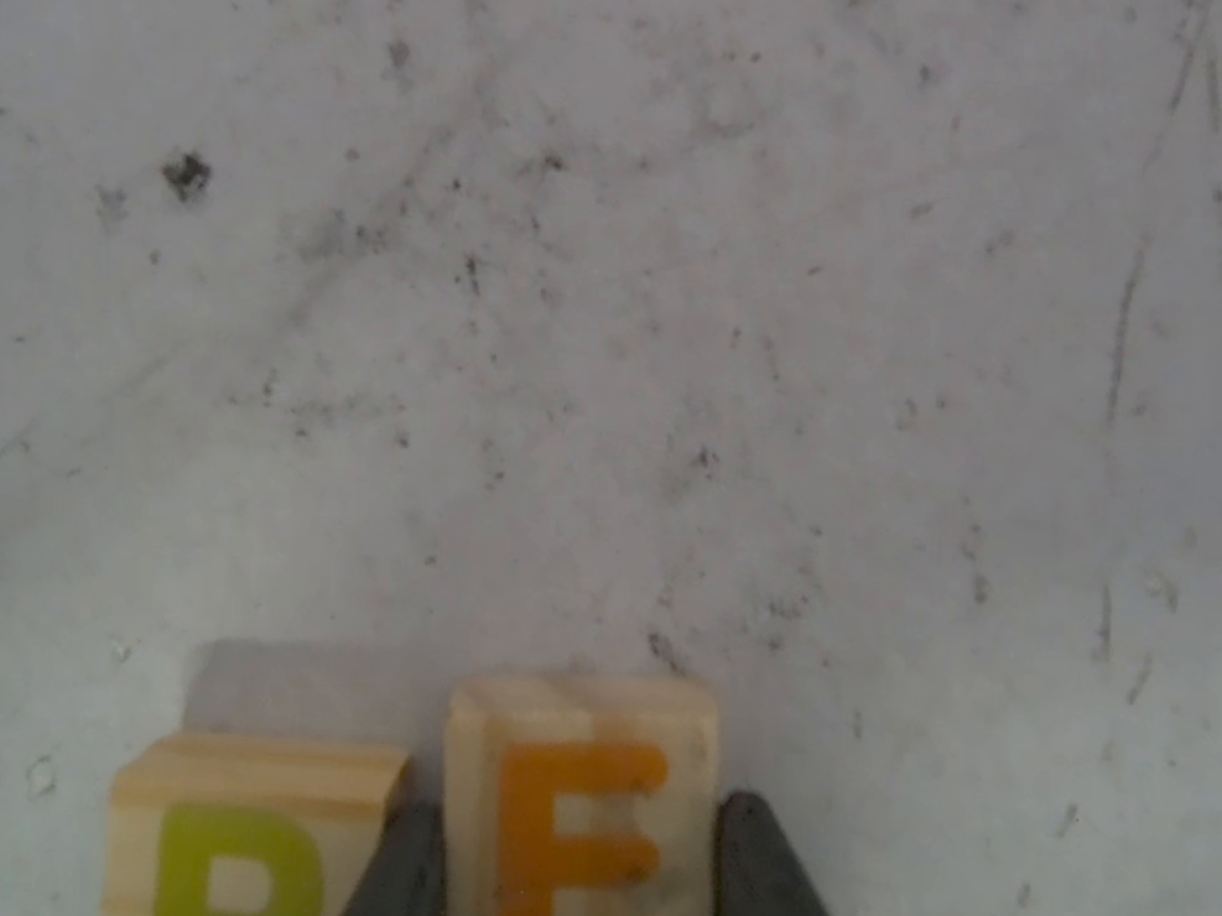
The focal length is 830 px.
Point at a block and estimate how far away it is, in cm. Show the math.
Location: (583, 761)
Endpoints: (448, 851), (712, 851)
Apparent span = 712 − 448 = 264 px
Physical span ≈ 2.8 cm
Distance from the camera = focal length × physical span / apparent span = 830 × 2.8 / 264 = 8.8 cm
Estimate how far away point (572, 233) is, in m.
0.106
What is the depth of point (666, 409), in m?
0.105
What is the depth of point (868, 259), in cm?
10.5
